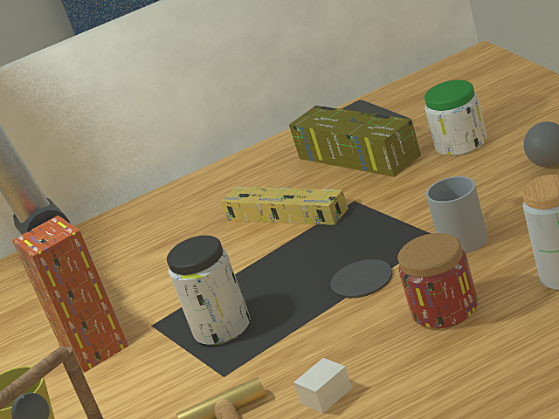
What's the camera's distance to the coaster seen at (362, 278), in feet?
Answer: The coaster seen at (362, 278) has a depth from the camera of 5.8 ft.
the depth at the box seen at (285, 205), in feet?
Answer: The image puts the box seen at (285, 205) at a depth of 6.4 ft.
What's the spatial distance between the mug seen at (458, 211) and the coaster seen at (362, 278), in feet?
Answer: The distance separating the mug seen at (458, 211) and the coaster seen at (362, 278) is roughly 0.5 ft.
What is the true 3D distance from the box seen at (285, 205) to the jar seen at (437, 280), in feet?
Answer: As the crow flies, the box seen at (285, 205) to the jar seen at (437, 280) is 1.4 ft.
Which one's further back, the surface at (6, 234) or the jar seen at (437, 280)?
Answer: From the camera's viewpoint, the farther of the surface at (6, 234) and the jar seen at (437, 280) is the surface at (6, 234).
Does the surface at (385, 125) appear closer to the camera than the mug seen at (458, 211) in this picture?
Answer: No.
